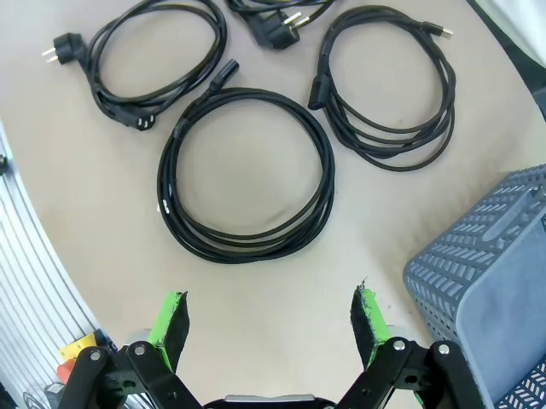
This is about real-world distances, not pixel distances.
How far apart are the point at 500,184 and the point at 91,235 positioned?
0.453 meters

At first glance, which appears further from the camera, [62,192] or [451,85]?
[62,192]

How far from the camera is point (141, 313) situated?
297 mm

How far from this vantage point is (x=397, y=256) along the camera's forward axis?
0.288 m

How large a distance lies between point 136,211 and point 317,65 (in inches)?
9.06

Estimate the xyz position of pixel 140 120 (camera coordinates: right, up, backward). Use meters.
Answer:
(-0.119, 0.083, -0.254)

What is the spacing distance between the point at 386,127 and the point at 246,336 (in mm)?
248

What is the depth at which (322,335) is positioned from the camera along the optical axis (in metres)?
0.293

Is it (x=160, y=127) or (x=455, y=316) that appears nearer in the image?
(x=455, y=316)

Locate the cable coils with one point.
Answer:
(246,248)

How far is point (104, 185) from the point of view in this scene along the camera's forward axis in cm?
29.2

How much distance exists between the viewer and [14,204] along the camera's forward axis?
1.445 ft

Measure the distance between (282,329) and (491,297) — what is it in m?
0.245

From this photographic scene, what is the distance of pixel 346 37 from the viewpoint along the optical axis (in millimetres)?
281

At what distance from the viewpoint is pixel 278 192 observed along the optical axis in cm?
28.8

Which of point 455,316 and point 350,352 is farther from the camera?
point 350,352

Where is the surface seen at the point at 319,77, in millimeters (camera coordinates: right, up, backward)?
(43, 121, -258)

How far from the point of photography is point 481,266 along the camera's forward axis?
0.566 ft
